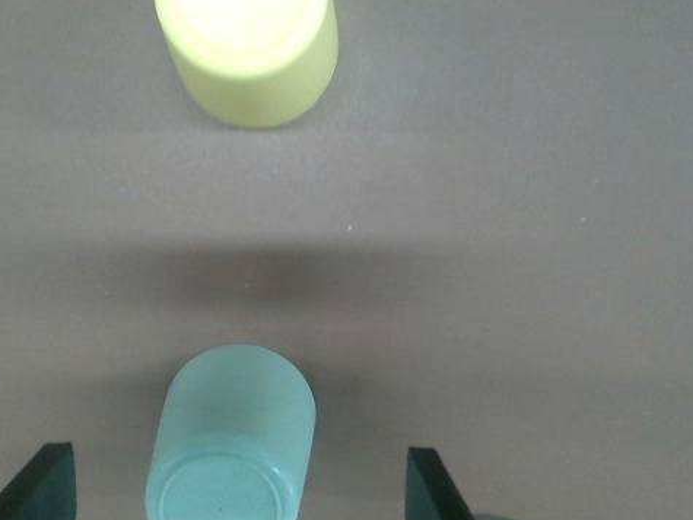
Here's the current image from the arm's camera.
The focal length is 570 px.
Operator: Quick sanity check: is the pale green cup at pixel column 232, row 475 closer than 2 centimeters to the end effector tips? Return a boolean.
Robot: False
